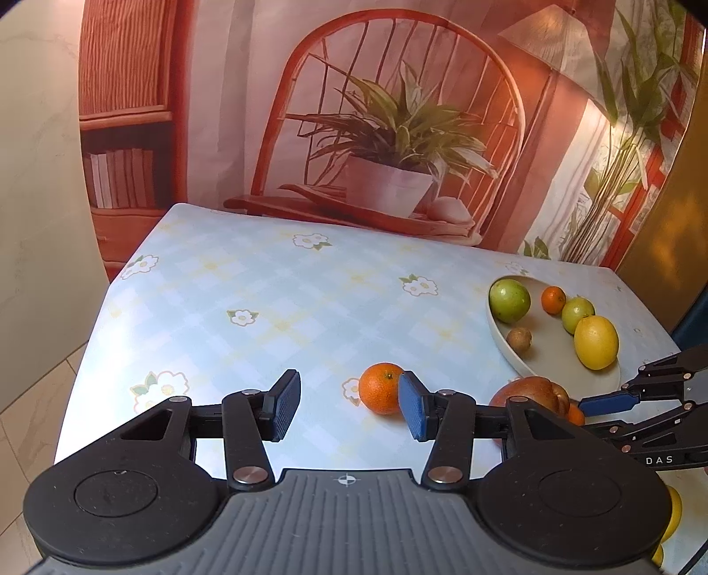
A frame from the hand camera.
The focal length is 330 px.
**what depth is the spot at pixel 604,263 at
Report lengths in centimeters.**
66.1 cm

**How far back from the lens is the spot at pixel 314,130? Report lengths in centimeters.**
43.6 cm

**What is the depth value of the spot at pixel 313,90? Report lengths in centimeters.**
39.4 cm

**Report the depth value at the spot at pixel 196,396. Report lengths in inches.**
8.2 in

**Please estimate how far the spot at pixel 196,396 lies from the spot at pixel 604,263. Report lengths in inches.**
35.8 in

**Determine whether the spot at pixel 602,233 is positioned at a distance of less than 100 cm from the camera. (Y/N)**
Y

